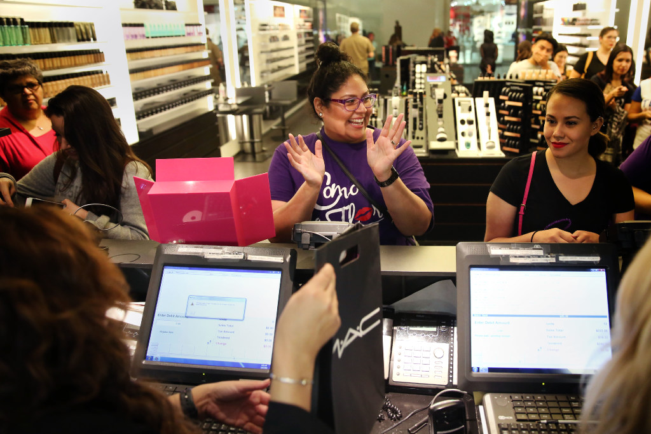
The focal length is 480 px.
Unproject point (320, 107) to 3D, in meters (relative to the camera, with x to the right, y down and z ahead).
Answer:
(-0.02, -0.52, 2.24)

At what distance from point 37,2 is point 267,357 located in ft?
15.4

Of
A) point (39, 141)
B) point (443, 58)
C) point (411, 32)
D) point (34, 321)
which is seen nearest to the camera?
point (34, 321)

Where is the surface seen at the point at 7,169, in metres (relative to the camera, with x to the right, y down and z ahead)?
(-2.15, -0.32, 3.21)

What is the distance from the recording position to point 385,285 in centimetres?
162

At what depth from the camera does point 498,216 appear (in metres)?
2.10

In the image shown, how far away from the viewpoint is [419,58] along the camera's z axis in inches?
235

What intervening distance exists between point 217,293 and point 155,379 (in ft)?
0.98

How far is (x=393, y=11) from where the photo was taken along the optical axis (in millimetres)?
12438

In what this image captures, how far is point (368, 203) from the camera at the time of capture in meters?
2.14

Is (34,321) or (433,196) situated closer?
(34,321)

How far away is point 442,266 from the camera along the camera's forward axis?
157cm

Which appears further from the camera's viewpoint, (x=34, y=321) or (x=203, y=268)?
(x=203, y=268)

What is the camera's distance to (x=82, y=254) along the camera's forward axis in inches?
31.9

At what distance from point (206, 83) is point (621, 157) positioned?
266 inches

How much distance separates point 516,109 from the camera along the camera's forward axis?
174 inches

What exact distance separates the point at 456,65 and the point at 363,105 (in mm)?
10947

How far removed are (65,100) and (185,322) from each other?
4.76ft

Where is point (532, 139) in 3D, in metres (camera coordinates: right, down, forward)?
(1.93, -0.72, 4.43)

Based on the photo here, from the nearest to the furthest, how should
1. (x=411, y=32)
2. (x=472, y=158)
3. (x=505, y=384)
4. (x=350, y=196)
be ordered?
(x=505, y=384), (x=350, y=196), (x=472, y=158), (x=411, y=32)

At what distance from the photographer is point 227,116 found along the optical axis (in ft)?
28.7

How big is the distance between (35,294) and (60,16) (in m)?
5.20

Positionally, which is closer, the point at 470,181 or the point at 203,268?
the point at 203,268
